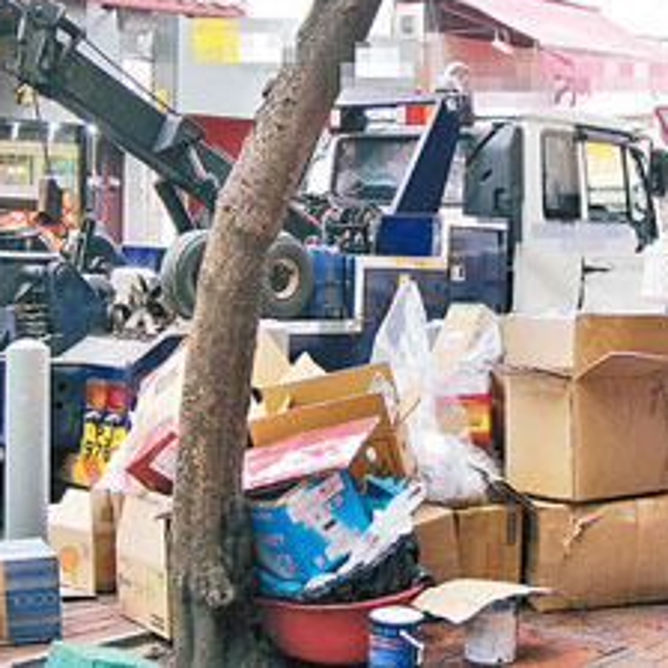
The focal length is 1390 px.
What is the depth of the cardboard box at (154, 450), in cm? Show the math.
Endpoints: (171, 416), (166, 495)
True span ≈ 30.1 cm
Span in the image = √((171 - 166)² + (495 - 416)²) = 79 px
Distance from the camera = focal length × true span / span in the image = 1390 × 30.1 / 79 = 529.6 cm
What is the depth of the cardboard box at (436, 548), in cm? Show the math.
Endpoints: (431, 504), (440, 583)
True span ≈ 30.5 cm
Span in the image = √((440 - 431)² + (583 - 504)²) = 80 px
Distance from the camera = focal length × true span / span in the image = 1390 × 30.5 / 80 = 529.9 cm
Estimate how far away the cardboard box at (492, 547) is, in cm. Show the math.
Endpoints: (489, 503), (489, 580)
True span ≈ 30.4 cm
Span in the image = 580 - 503 = 77 px
Distance from the camera = focal length × true span / span in the image = 1390 × 30.4 / 77 = 548.8 cm
